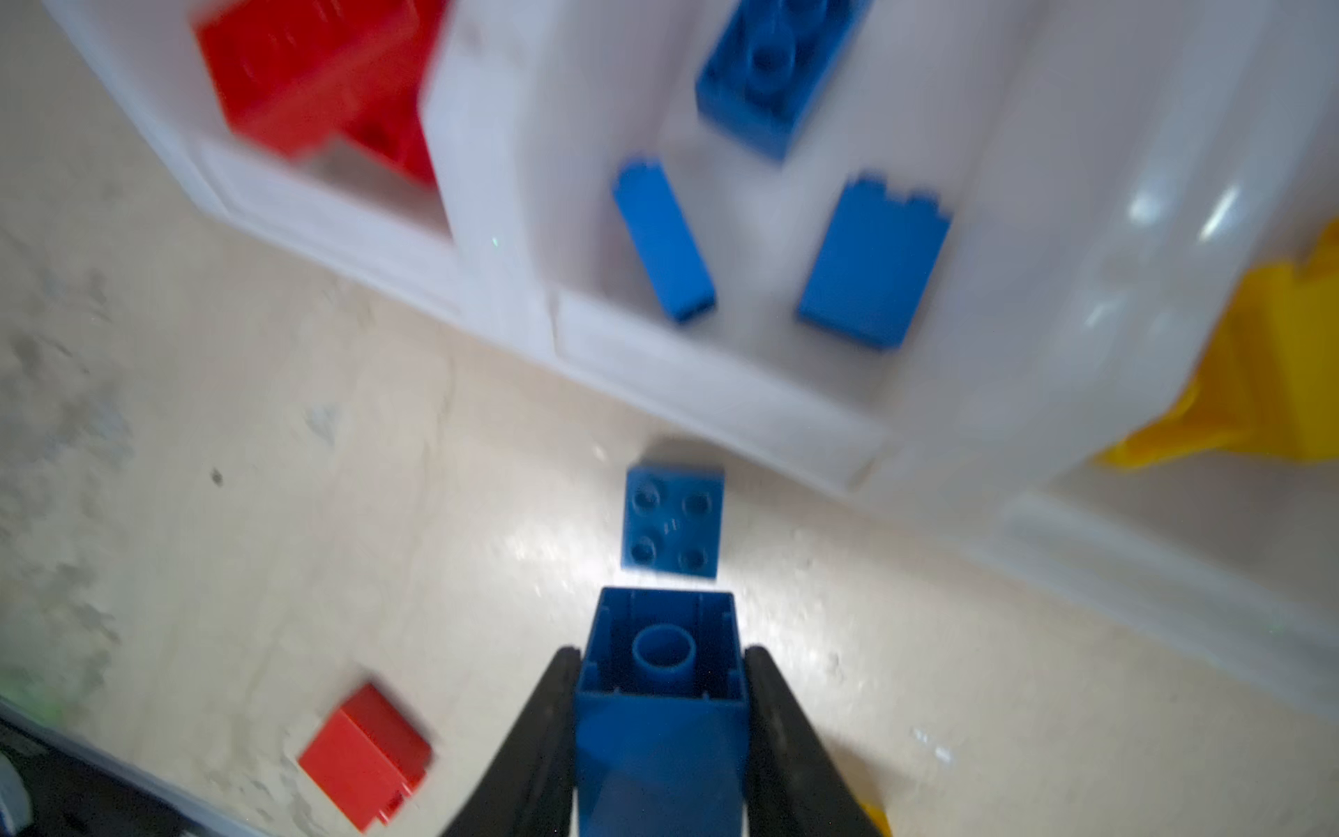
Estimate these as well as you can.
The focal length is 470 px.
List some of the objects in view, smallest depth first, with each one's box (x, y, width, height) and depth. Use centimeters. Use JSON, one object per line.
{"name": "red toy brick", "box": [195, 0, 251, 157], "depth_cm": 13.2}
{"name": "red toy brick", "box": [298, 684, 134, 147], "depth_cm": 18.1}

